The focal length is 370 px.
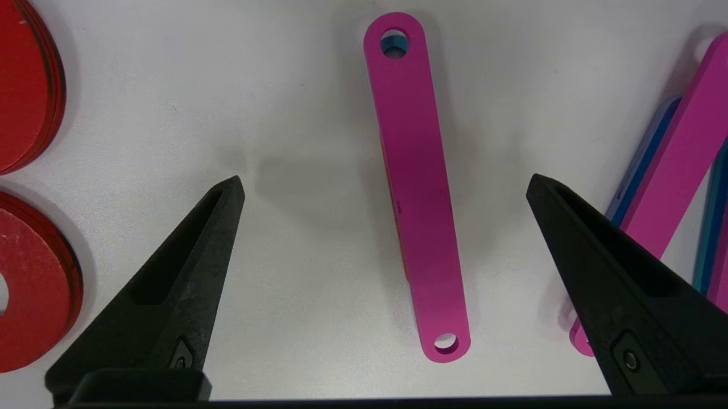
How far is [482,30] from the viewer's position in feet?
0.41

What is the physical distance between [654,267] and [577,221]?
0.02 meters

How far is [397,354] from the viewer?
0.505ft

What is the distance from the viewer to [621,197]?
5.58 inches

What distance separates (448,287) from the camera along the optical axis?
13.6 cm

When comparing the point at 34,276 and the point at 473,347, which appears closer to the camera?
the point at 34,276

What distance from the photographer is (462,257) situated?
5.72 inches

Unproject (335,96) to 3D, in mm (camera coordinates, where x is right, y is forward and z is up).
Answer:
(-9, 127, 37)

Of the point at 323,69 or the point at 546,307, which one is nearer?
the point at 323,69

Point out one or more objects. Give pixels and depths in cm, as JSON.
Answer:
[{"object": "red curves", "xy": [33, 284], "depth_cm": 12.8}]

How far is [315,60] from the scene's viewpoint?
4.87 inches

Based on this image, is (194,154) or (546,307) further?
(546,307)

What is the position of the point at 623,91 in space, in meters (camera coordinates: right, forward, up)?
(0.097, 0.134, 0.041)

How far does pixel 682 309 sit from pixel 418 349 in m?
0.10

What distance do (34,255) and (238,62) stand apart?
3.82 inches

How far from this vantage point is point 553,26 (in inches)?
4.99

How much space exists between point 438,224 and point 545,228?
0.113ft

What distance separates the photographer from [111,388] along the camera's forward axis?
5.6 centimetres
